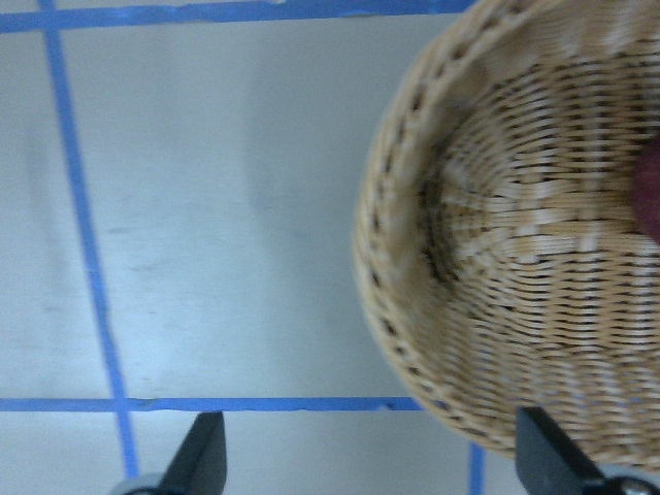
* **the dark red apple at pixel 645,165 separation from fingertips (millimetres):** 197
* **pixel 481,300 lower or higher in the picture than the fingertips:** higher
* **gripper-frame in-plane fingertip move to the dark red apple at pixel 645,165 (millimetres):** 147 to the right / 90 up
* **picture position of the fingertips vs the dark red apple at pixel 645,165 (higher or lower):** lower
